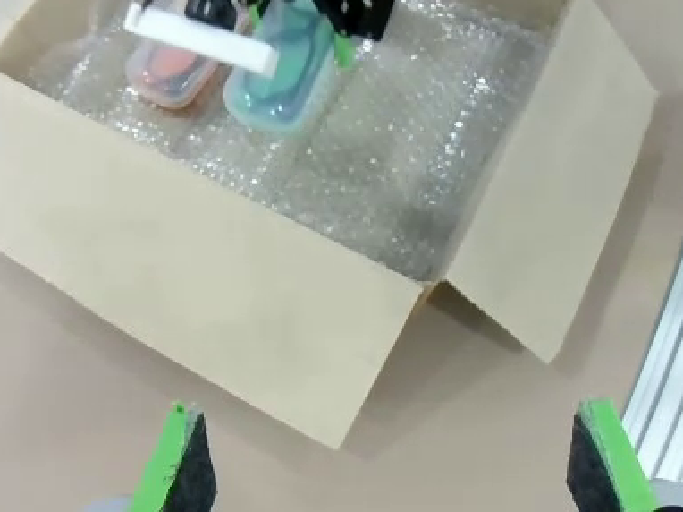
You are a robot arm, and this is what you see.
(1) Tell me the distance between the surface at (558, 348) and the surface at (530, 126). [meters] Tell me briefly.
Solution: Roughly 0.149 m.
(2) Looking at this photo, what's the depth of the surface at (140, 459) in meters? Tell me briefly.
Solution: 0.439 m from the camera.
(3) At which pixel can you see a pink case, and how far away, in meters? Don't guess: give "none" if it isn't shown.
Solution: (170, 72), 0.484 m
